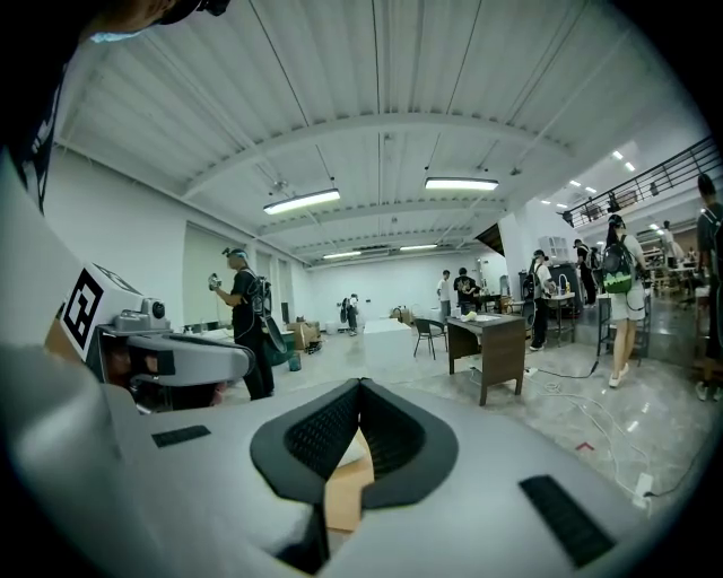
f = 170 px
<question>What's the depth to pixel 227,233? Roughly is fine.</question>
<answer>About 263 cm</answer>
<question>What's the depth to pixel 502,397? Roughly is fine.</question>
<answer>About 115 cm</answer>
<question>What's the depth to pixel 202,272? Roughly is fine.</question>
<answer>About 220 cm</answer>
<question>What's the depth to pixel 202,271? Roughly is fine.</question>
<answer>About 220 cm</answer>
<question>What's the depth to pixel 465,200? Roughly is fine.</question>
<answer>About 292 cm</answer>
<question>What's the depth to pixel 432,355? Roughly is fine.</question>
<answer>About 269 cm</answer>
